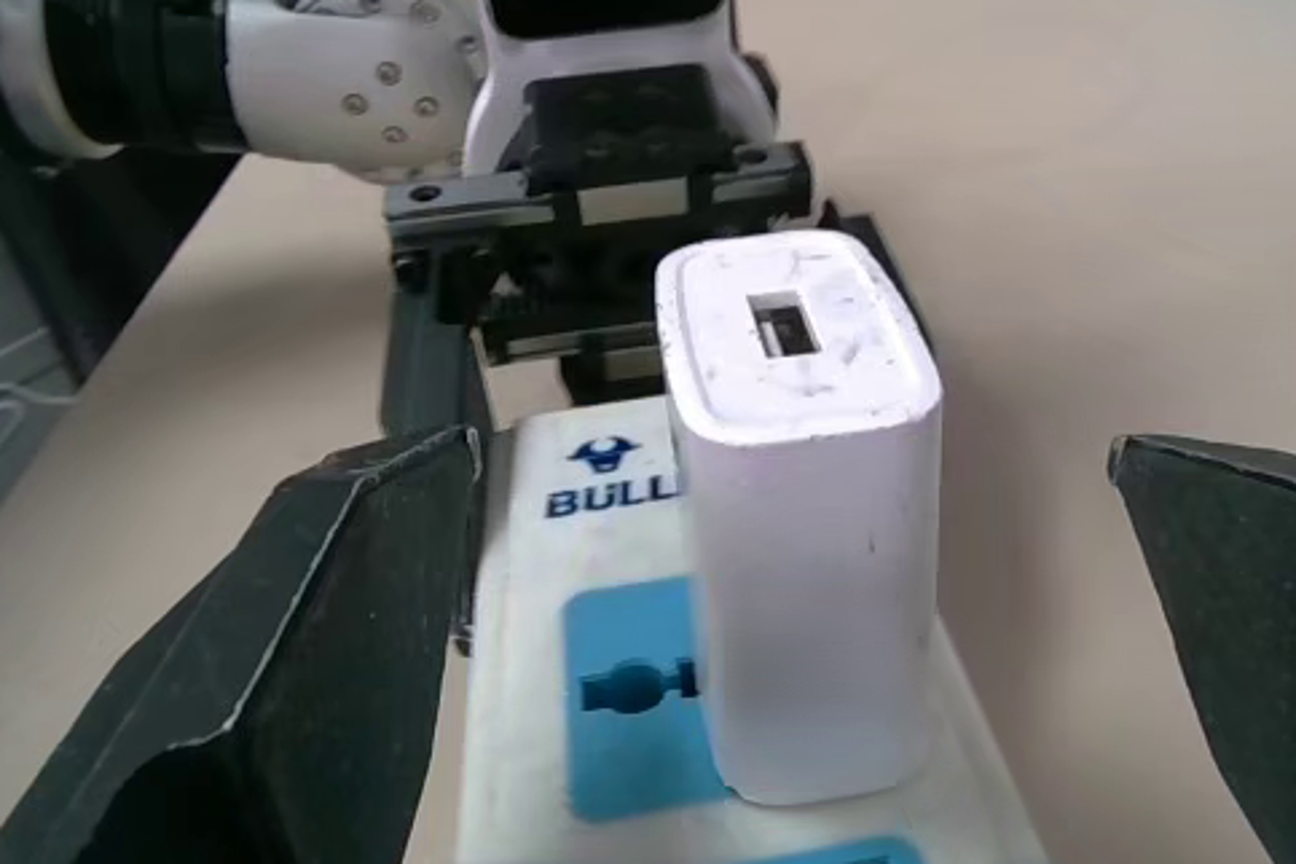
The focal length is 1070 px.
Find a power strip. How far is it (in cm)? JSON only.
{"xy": [591, 774], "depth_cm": 11.4}
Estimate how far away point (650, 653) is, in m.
0.126
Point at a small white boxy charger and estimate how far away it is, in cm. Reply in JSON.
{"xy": [798, 363], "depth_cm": 10.0}
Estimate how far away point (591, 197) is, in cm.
17.8
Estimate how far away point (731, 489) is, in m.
0.093
